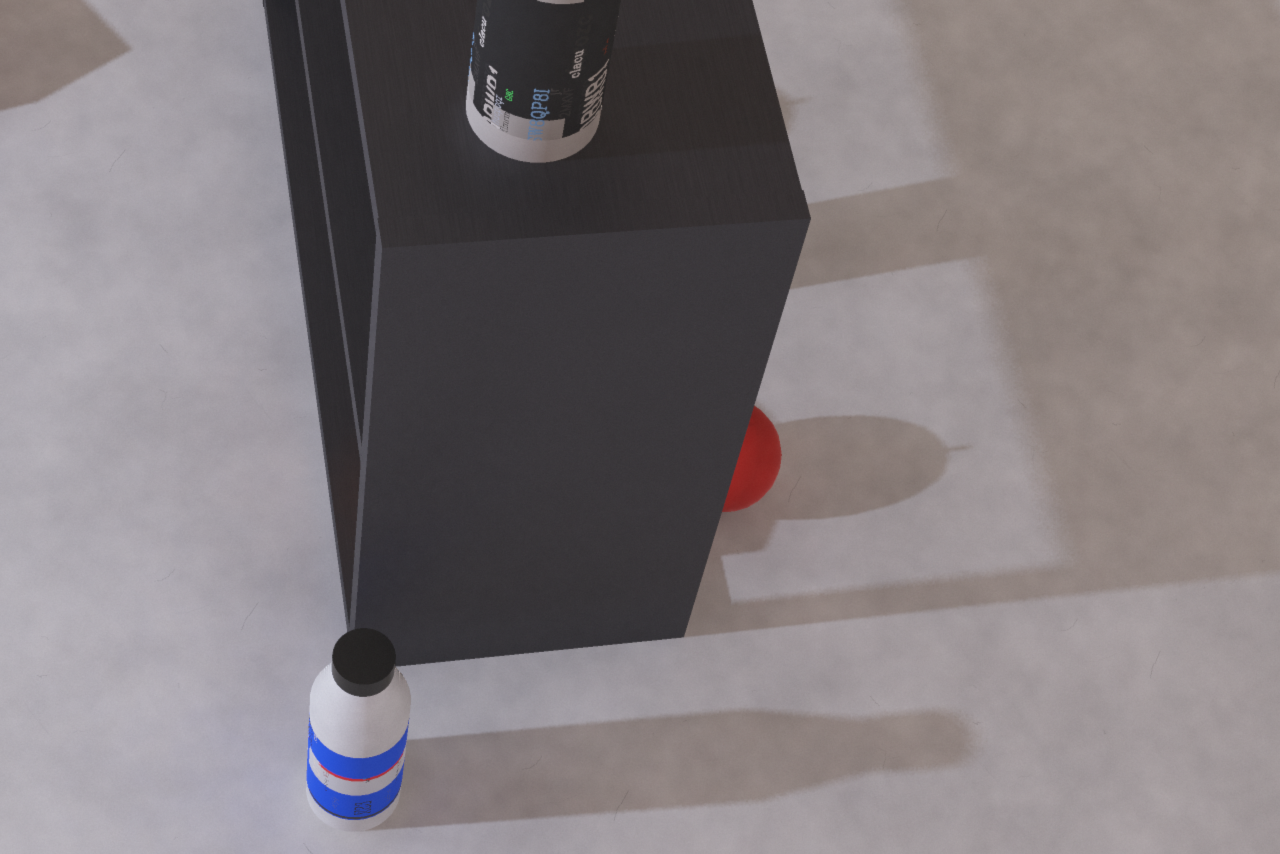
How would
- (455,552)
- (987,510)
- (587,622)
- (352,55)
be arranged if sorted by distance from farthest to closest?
(987,510) → (587,622) → (455,552) → (352,55)

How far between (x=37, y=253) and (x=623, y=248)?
534 mm

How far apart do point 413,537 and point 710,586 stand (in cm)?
22.8

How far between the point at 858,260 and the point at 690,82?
46.0 centimetres

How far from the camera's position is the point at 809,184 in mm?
1595

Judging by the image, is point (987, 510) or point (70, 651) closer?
point (70, 651)

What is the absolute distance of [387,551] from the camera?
4.174 feet

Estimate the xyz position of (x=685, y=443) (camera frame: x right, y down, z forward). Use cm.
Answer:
(2.2, 0.8, 123.4)

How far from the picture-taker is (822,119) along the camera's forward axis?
1625mm

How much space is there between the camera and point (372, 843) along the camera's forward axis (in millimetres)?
1326

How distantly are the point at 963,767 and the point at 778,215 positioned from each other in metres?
0.42

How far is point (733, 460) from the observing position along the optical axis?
1.26 m

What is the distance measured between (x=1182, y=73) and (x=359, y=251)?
656mm

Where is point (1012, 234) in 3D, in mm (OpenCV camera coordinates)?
(231, -119, 1594)

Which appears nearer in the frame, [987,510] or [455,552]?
[455,552]

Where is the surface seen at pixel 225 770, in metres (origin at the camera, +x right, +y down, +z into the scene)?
(-0.216, 0.179, 1.337)

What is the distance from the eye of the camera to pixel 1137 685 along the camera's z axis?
1.43 meters

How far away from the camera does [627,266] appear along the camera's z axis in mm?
1098

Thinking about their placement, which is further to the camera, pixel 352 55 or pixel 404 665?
pixel 404 665

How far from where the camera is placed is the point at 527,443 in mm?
1208

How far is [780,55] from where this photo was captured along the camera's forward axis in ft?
5.41

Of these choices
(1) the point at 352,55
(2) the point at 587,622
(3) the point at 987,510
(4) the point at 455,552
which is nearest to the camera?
(1) the point at 352,55

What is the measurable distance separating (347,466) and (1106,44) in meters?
0.60
